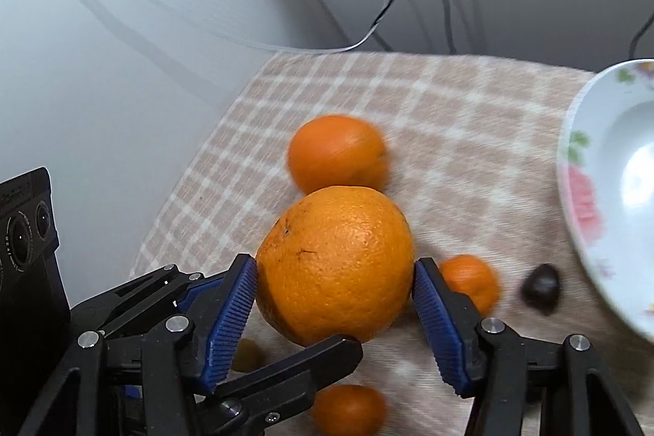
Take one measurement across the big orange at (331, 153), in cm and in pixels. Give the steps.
Actual span ≈ 6.6 cm
Opposite edges: (287, 155), (387, 151)
Apparent span = √((387 − 287)² + (155 − 151)²) = 100 px
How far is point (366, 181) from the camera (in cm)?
19.3
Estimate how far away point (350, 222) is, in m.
0.109
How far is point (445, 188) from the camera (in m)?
0.197
